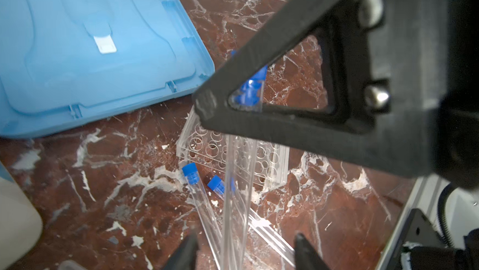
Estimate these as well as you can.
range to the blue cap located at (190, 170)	210 mm
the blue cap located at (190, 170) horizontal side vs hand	left
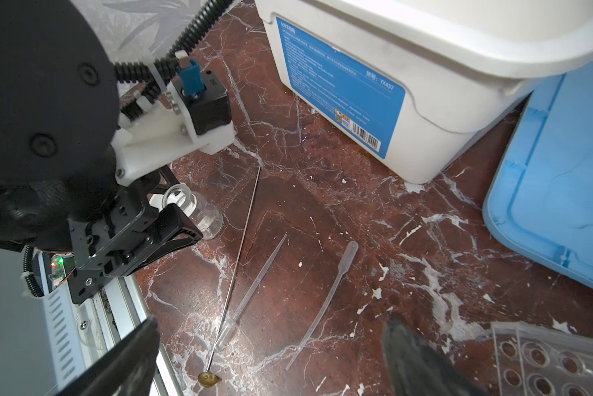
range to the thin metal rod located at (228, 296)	265 mm
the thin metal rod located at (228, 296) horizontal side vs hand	left
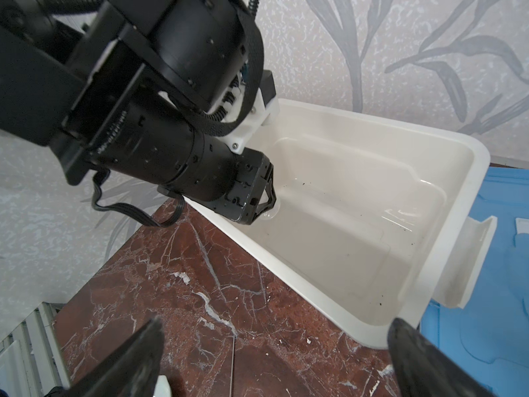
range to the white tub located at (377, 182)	357 mm
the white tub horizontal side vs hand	right
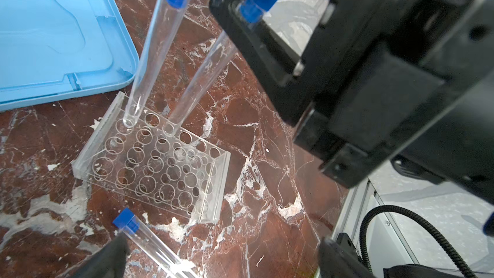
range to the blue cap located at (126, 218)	174 mm
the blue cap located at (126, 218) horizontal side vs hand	left
